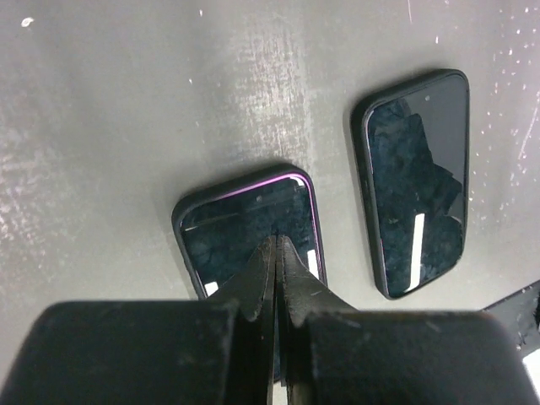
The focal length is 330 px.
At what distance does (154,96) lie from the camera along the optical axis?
14.2cm

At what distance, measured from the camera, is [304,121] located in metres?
0.173

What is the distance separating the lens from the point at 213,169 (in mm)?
164

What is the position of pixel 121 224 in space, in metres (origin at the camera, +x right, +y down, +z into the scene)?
(-0.073, 0.010, 0.157)

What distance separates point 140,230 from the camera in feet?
0.532

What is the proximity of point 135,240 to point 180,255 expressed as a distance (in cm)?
2.4

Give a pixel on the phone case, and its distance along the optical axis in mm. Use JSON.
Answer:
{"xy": [363, 180], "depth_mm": 195}

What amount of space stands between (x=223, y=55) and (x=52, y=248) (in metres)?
0.117

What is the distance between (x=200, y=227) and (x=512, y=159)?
0.240m

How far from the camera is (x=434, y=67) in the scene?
0.191 metres

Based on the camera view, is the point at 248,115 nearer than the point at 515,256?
Yes

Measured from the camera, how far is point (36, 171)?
136 mm

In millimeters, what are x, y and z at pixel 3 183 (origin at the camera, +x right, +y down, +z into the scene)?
(-111, -8, 133)

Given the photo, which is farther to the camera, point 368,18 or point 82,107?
point 368,18

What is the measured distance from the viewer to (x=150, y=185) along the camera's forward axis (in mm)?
155

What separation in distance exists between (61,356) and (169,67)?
13.3 cm

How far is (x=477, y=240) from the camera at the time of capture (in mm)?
272

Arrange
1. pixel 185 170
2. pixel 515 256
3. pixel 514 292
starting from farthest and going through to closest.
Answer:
pixel 514 292
pixel 515 256
pixel 185 170
